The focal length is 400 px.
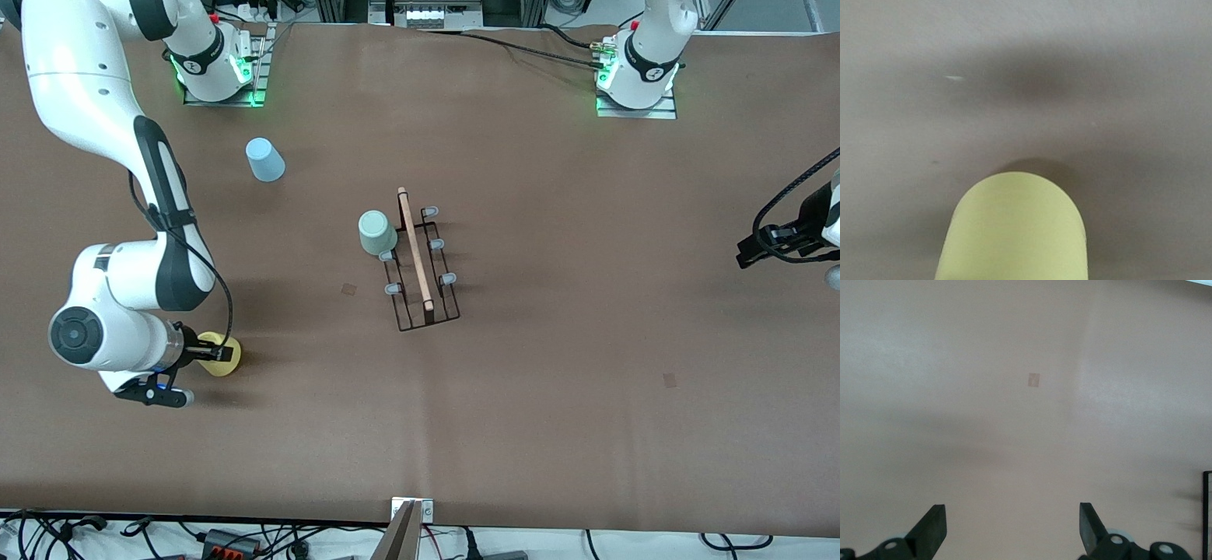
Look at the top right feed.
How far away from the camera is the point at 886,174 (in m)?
0.234

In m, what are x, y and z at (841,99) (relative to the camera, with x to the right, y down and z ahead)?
(-0.102, -0.022, 0.226)

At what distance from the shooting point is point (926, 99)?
0.735 feet

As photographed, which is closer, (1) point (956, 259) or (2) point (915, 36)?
(1) point (956, 259)

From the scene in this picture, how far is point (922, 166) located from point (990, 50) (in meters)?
0.076

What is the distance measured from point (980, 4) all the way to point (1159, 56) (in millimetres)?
97

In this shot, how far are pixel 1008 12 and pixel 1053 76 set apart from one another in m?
0.041

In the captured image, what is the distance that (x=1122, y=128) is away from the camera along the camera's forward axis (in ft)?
0.725

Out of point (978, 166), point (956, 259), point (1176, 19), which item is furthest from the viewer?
point (978, 166)

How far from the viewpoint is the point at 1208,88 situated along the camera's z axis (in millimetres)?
214

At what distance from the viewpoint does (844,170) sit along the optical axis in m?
0.235

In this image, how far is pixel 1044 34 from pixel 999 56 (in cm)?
2.6

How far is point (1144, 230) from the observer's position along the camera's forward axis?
9.13 inches

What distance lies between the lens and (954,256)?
6.15 inches

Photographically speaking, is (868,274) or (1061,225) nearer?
(1061,225)

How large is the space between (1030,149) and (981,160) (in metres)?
0.029

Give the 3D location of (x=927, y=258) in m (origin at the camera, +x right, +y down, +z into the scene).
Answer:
(-0.060, 0.072, 0.243)

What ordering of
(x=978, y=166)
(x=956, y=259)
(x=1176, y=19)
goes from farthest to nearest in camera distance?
1. (x=978, y=166)
2. (x=1176, y=19)
3. (x=956, y=259)

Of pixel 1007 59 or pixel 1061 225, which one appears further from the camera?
pixel 1007 59

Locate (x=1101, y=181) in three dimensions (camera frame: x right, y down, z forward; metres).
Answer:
(0.043, 0.024, 0.228)

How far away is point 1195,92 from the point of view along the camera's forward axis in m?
0.215

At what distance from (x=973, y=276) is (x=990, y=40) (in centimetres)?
12.6

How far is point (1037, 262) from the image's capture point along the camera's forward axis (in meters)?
0.146
